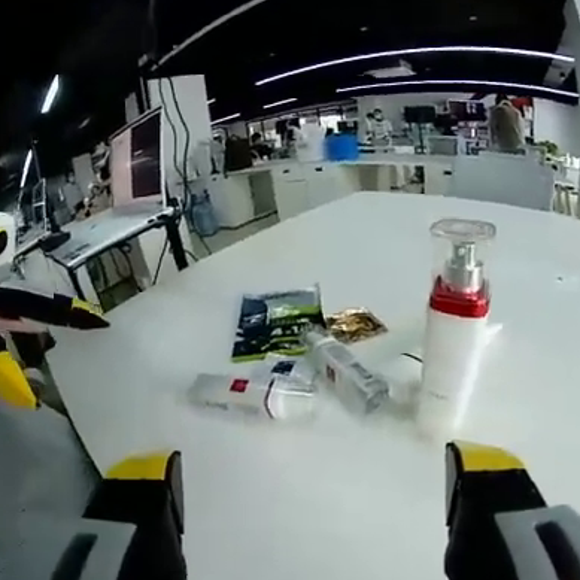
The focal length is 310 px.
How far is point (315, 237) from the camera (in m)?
0.704
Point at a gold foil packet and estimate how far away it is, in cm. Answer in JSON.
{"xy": [358, 321], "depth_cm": 38.7}
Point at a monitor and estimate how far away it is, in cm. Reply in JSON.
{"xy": [139, 158], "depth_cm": 59.1}
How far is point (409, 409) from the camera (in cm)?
26.0
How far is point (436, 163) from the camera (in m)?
2.039
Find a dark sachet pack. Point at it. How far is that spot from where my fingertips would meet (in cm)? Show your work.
Where the fingertips would meet: at (339, 440), depth ≈ 12.8 cm
Dark sachet pack: at (275, 321), depth ≈ 40.8 cm
Ahead = object depth − fingertip depth = 40.8 − 12.8 = 28.0 cm
Right of the fingertips ≈ -6.2 cm
Down from the fingertips ≈ -4.3 cm
Straight-line distance = √(ahead² + right² + down²) = √(28.0² + (-6.2)² + (-4.3)²) = 29.0 cm
